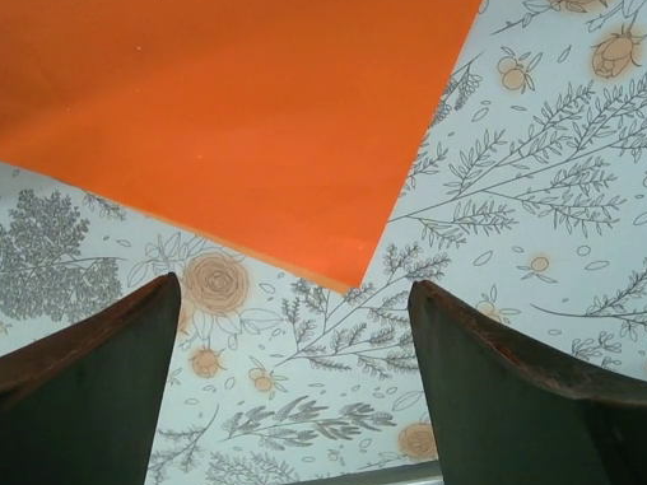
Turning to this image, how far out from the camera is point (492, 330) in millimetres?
104

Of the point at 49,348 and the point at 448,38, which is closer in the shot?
the point at 49,348

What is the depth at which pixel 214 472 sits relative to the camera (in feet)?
1.115

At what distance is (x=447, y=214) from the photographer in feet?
0.877

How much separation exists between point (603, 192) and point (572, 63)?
0.219 ft

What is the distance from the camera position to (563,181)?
257 mm

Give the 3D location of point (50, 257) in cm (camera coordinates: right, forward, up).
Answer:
(-16.7, 29.8, -0.9)

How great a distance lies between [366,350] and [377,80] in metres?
0.153

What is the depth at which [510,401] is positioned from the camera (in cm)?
8.1

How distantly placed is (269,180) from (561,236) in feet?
0.511

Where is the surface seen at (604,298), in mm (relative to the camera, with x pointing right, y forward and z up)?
(150, 275, -30)

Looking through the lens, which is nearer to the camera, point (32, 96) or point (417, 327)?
point (417, 327)

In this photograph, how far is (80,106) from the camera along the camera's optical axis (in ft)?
0.867

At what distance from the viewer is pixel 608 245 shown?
0.870 feet

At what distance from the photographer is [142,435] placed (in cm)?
11.5

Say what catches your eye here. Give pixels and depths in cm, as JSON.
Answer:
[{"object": "paper", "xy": [195, 74], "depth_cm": 25.4}]

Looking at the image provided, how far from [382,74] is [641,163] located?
0.134m

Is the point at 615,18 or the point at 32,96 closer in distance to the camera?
the point at 615,18
